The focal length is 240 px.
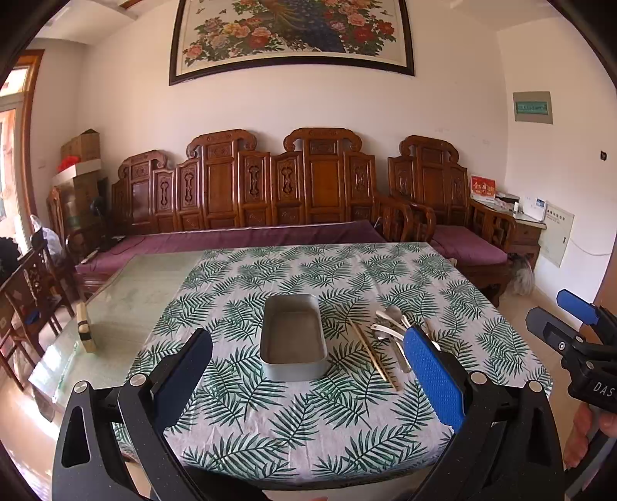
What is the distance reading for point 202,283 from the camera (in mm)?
703

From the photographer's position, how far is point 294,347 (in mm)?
476

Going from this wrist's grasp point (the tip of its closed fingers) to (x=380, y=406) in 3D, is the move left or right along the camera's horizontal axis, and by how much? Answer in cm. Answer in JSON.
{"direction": "right", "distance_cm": 12.4}

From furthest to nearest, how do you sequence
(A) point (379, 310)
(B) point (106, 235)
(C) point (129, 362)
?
(B) point (106, 235), (A) point (379, 310), (C) point (129, 362)

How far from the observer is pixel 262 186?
1489mm

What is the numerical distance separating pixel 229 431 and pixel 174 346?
254 mm

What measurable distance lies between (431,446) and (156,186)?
1993 millimetres

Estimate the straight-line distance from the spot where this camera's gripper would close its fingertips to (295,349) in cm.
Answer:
37.2

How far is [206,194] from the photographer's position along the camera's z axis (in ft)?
4.880

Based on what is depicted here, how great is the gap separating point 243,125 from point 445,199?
1545 mm

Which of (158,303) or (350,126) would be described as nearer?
(158,303)

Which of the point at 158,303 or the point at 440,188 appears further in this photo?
the point at 440,188

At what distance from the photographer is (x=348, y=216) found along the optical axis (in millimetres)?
1551

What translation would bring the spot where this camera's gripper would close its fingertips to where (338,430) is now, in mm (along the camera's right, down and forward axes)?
(49, 232, 174)

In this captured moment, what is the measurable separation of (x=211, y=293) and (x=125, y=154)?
1.710 meters

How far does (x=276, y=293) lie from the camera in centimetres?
65.5

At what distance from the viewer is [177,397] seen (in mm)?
73

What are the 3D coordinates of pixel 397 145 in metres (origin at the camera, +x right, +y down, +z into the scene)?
(0.634, -0.838, 1.462)

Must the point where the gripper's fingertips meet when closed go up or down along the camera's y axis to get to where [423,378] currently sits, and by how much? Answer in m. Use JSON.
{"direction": "down", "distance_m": 0.018}

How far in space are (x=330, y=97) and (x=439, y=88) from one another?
892 mm

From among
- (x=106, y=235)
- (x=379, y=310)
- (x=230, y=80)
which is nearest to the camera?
(x=379, y=310)

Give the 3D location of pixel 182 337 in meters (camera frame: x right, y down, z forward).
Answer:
(-0.298, 0.179, 0.486)

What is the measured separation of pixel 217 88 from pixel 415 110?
143.1 cm

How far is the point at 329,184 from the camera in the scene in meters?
1.497

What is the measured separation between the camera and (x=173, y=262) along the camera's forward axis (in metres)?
0.843

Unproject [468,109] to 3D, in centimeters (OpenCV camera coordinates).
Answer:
(130.0, -124.4, 129.1)

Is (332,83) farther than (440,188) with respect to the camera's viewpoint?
No
